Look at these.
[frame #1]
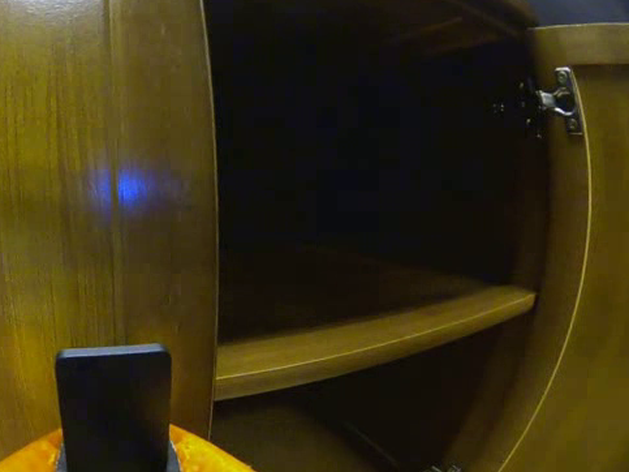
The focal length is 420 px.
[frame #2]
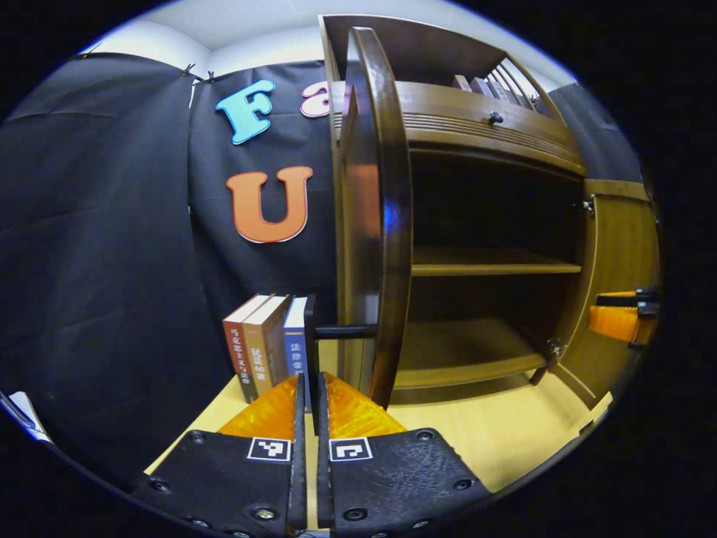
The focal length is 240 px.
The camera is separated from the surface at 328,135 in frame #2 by 628 mm.
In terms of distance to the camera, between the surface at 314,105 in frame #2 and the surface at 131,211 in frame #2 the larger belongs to the surface at 314,105 in frame #2.
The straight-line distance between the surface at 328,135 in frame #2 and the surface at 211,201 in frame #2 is 436 mm.
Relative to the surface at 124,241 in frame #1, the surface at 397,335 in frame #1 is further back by 87 mm.
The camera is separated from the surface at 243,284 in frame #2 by 715 mm.
